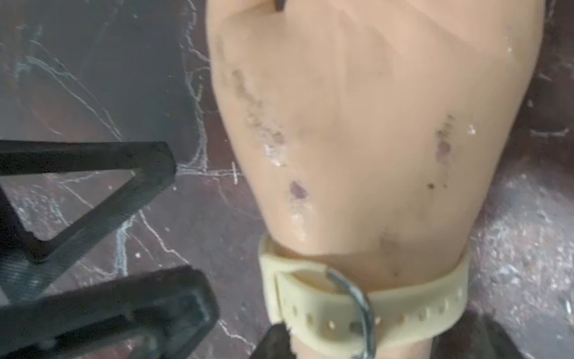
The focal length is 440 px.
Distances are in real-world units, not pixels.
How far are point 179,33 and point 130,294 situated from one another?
4.60 inches

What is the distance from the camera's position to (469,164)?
0.331 ft

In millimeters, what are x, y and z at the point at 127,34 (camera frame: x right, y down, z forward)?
(-73, -65, 218)

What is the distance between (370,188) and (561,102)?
0.198 feet

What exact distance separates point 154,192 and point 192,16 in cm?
7.2

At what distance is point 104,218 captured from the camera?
211 mm

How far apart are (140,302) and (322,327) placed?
0.136 feet

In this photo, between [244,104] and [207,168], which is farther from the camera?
[207,168]

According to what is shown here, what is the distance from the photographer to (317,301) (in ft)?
0.37

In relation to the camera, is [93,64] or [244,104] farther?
[93,64]

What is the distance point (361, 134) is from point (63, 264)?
0.16 metres

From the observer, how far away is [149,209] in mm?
248

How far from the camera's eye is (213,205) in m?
0.22

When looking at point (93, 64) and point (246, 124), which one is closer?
point (246, 124)

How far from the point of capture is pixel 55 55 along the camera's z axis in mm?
259

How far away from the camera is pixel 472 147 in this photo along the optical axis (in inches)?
3.92

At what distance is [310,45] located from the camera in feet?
0.35

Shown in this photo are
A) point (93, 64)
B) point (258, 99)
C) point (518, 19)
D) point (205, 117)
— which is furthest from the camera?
point (93, 64)

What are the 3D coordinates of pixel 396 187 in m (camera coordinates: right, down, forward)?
(0.026, 0.002, 0.104)

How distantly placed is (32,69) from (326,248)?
23.6cm

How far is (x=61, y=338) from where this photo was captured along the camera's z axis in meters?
0.11

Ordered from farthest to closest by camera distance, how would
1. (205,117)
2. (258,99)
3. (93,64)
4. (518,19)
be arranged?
(93,64)
(205,117)
(258,99)
(518,19)

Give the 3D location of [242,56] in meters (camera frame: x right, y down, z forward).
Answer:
(-0.011, -0.029, 0.111)
